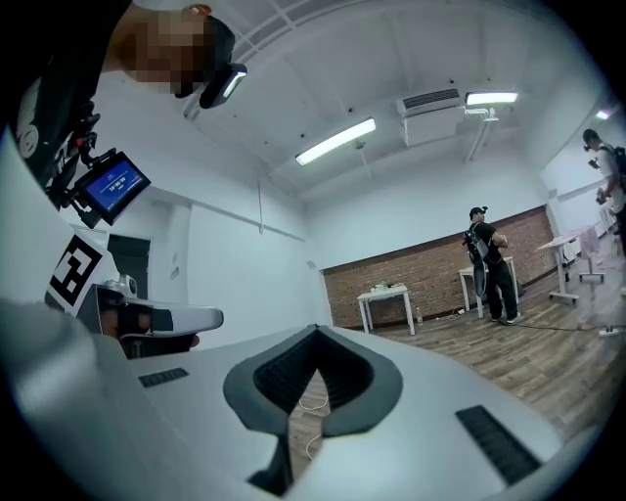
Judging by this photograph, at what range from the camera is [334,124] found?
1.972 meters

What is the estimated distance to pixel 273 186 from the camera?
9.159 ft

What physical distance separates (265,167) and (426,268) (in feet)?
11.988

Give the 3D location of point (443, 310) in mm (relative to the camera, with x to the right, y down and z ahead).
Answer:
(2357, 1091, 2118)

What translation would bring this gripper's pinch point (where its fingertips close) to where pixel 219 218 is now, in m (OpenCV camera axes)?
(-1.224, -0.475, 1.547)

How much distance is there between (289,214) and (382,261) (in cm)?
218.3

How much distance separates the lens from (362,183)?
3.103 metres

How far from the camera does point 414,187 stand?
8.351 ft

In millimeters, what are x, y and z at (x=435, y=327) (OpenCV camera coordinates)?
(1913, 1211, 1824)

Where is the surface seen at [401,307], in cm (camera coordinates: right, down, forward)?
(163.7, 107.6, 250.5)

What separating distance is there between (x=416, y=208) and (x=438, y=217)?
46.4cm

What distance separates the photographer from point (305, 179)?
10.153 ft

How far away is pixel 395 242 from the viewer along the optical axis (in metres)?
2.630

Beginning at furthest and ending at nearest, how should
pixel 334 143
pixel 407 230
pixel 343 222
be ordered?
pixel 343 222 → pixel 407 230 → pixel 334 143

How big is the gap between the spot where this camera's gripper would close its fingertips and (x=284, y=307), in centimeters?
235.5

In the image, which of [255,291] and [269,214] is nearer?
[255,291]

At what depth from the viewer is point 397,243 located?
2.609 meters

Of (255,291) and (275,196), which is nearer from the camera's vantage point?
(255,291)

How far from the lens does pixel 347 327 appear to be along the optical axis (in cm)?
297.1

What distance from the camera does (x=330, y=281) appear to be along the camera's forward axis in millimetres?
3337

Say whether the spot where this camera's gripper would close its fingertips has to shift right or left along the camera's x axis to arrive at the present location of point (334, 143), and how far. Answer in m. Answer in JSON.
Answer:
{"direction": "right", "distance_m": 0.257}

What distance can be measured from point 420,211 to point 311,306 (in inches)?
113.71

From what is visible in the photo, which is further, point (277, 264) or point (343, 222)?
point (343, 222)

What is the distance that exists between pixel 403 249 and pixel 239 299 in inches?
115.33

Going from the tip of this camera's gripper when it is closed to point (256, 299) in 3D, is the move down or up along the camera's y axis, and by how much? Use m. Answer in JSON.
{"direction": "down", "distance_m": 0.594}

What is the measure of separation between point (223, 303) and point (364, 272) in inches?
101.11

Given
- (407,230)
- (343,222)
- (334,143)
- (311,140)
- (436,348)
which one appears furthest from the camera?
(343,222)
